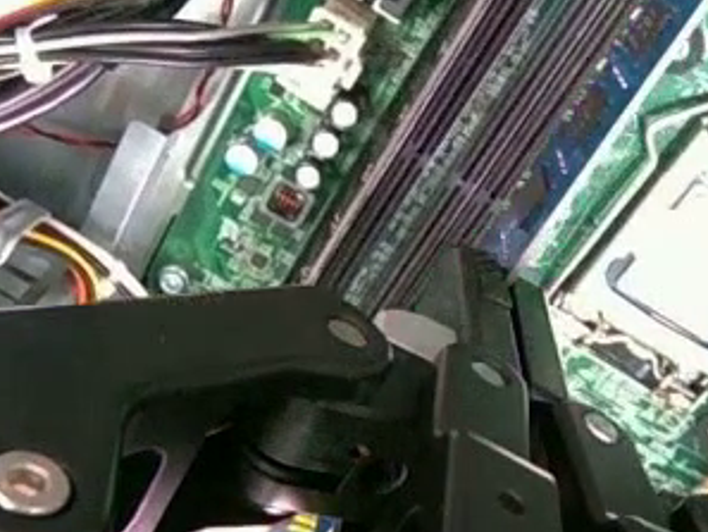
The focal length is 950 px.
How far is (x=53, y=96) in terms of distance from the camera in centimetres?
19.1

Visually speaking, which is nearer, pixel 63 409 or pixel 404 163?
pixel 63 409

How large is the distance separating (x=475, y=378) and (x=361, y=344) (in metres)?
0.017

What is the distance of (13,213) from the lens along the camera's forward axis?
23.2cm

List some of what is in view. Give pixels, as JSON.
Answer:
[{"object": "ram", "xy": [642, 48]}]

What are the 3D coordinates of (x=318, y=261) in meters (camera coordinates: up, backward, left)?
(0.001, -0.232, 0.008)

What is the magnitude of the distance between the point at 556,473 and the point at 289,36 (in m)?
0.109

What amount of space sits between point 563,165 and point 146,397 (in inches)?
4.50

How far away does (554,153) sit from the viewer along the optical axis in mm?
188

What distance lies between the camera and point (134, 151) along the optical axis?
250 millimetres

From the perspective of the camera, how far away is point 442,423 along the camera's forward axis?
0.113 m

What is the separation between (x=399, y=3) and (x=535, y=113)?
4.1 cm

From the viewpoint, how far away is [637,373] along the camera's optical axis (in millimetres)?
247

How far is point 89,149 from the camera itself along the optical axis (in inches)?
10.25

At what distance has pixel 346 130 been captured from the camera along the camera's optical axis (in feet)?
0.754

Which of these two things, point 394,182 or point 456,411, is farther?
point 394,182

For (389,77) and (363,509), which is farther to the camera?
(389,77)

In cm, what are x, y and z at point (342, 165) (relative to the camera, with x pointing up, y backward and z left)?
(2.4, -23.4, 0.3)
